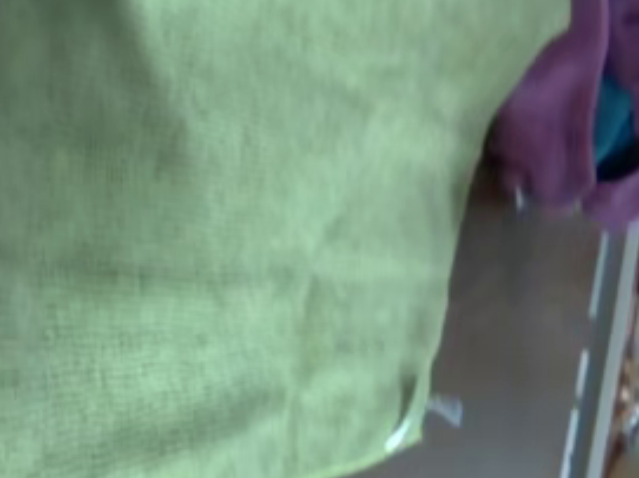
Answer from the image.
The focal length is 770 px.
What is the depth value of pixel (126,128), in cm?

Looks like 15.8 cm.

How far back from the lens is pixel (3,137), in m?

Around 0.131 m.

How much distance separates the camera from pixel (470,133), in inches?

Approximately 14.3 in.

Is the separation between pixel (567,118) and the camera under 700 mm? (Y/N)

Y

